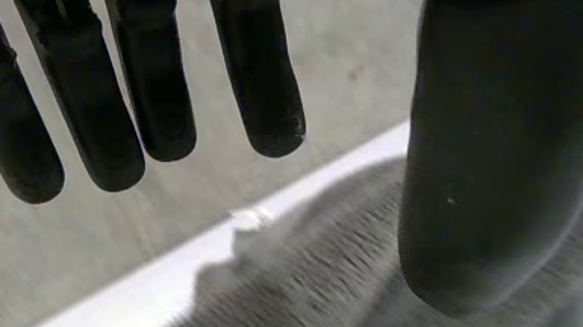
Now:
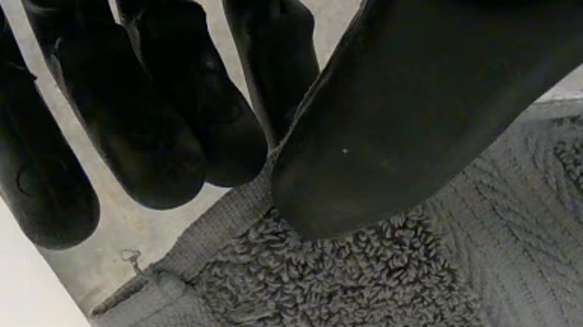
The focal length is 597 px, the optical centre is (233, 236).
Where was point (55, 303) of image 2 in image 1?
out of view
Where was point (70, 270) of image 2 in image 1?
out of view
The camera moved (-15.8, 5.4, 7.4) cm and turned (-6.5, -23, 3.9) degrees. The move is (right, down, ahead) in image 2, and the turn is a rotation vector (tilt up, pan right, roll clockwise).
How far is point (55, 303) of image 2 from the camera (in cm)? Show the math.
In image 1: out of view, so can't triangulate
Depth by eye ≈ 60.3 cm
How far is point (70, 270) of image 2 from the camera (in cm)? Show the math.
In image 1: out of view, so can't triangulate
Depth by eye ≈ 66.9 cm
